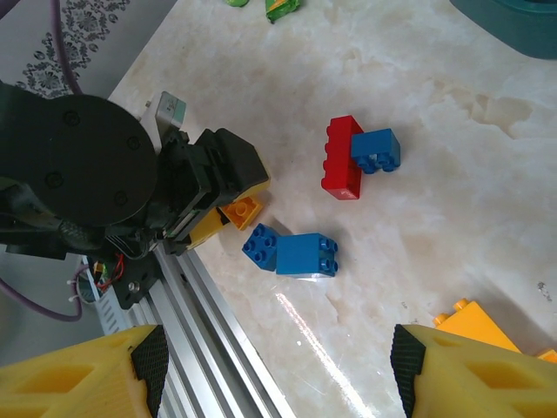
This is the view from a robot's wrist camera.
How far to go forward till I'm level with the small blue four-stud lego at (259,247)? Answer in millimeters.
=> ~197 millimeters
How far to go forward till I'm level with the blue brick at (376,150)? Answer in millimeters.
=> ~187 millimeters
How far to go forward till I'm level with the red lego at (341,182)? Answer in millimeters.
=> ~184 millimeters
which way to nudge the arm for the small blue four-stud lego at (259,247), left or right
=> left
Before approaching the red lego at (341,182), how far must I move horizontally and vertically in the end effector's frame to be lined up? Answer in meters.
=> 0.050 meters to the right; 0.023 meters down
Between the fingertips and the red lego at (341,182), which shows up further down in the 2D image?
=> the fingertips
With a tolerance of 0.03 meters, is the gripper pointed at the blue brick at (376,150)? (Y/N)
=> N
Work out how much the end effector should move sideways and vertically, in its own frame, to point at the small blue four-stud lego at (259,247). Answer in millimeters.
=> 17 millimeters to the left; 91 millimeters down
